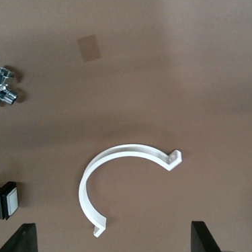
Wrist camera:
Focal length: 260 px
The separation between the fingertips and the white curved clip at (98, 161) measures 217 mm.
